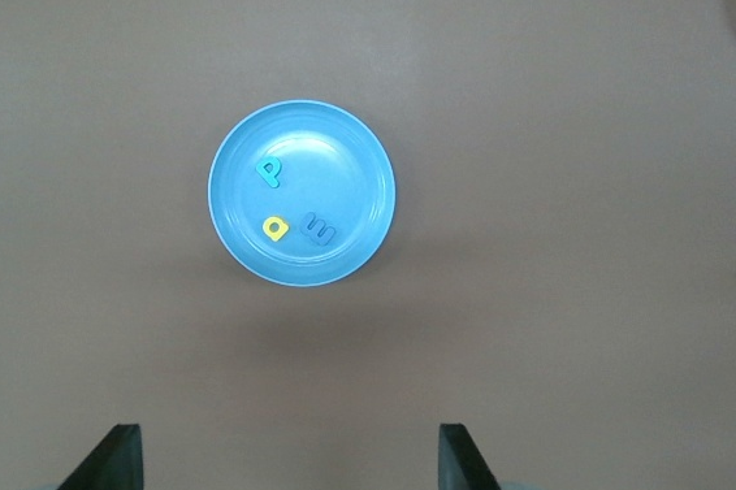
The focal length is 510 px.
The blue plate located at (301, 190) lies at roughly 54.9 centimeters from the camera.
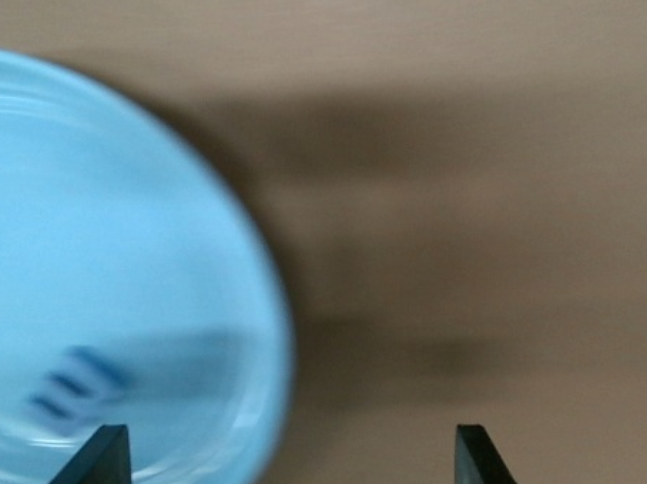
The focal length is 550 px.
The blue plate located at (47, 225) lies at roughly 19.1 centimeters from the camera.
